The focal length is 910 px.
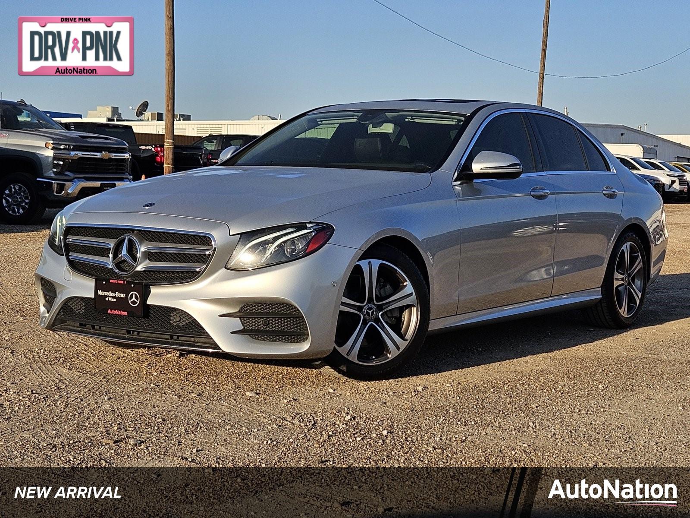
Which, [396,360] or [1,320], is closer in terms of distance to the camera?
[396,360]

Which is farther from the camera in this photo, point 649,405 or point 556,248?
point 556,248

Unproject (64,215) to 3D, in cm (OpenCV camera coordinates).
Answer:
(-156, -24, 508)

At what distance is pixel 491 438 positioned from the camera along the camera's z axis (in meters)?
4.01

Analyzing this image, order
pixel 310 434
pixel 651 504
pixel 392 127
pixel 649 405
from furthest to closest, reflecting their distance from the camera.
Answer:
pixel 392 127, pixel 649 405, pixel 310 434, pixel 651 504

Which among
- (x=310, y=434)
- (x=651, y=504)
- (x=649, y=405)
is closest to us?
(x=651, y=504)

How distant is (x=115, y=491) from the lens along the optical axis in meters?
3.28

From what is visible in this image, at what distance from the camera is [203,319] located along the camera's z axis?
4426 millimetres

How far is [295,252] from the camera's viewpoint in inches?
174

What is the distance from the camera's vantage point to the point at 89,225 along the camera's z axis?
4.83 meters

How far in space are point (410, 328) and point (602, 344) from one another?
197 centimetres

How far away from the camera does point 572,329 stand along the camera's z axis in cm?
686

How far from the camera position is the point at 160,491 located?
10.8ft

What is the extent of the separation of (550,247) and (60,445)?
3.52 m

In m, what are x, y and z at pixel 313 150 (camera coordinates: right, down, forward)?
(-0.21, -0.72, 6.04)

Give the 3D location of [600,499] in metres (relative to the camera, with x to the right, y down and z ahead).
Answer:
(0.94, 0.88, 3.36)

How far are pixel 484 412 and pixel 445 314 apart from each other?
0.97 m

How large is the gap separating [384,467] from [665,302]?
5481 millimetres

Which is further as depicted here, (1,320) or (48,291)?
(1,320)

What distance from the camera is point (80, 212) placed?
496cm

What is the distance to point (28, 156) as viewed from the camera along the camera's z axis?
13.6 m

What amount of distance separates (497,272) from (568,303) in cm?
103

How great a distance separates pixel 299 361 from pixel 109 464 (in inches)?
66.6
